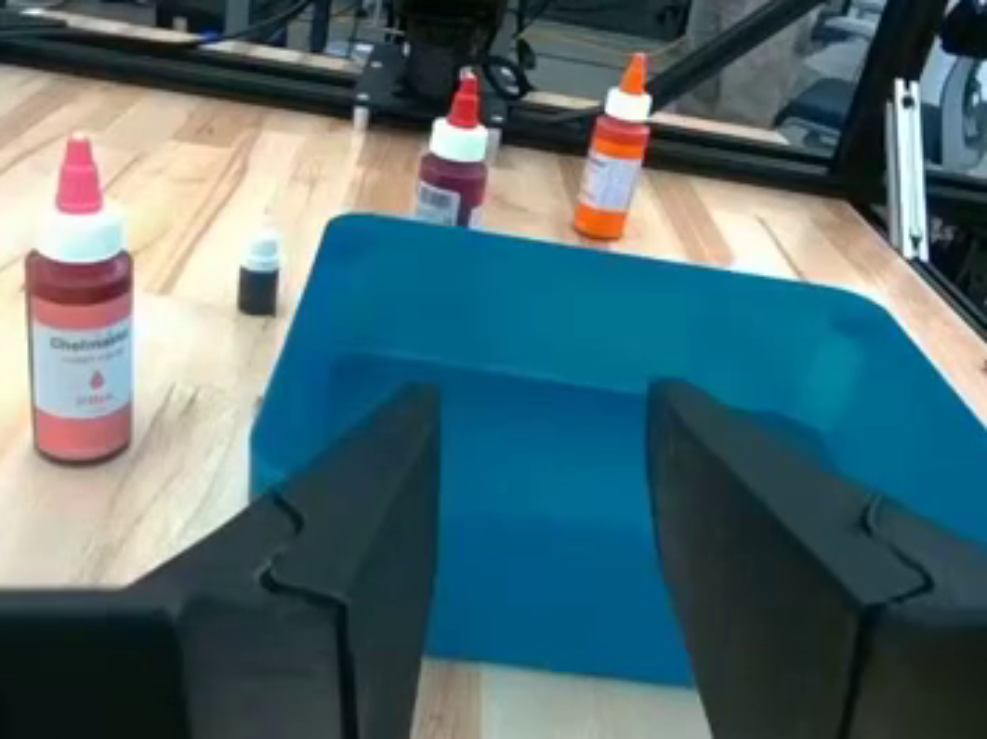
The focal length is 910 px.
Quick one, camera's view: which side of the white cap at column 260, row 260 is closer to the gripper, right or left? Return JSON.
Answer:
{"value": "right"}
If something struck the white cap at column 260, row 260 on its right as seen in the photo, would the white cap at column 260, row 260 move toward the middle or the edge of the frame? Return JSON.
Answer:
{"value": "the edge"}
